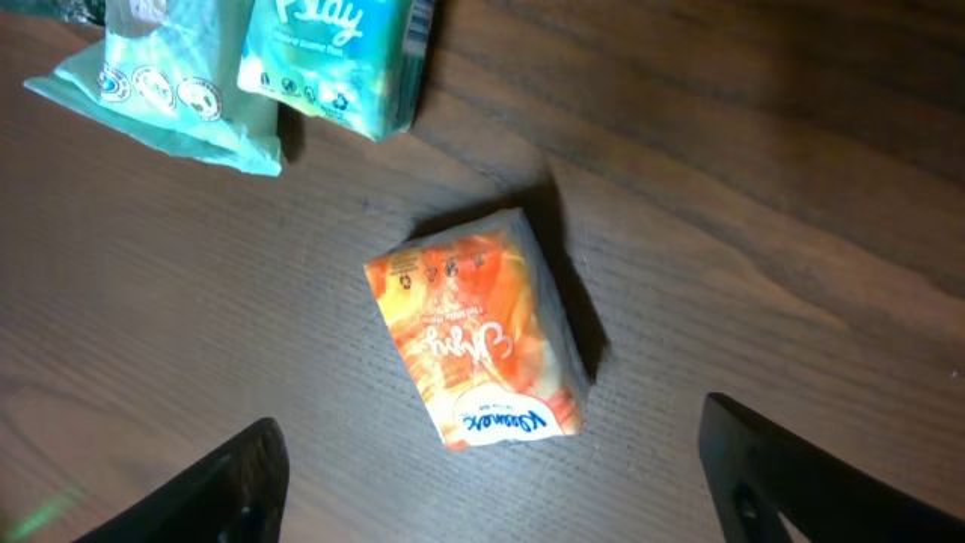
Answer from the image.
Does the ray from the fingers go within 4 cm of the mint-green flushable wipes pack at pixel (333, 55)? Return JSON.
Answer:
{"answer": false}
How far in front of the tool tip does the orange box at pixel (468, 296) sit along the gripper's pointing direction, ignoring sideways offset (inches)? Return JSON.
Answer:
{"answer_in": 2.3}
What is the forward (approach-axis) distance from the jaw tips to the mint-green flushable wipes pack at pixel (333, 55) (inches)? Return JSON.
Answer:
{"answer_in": 3.0}
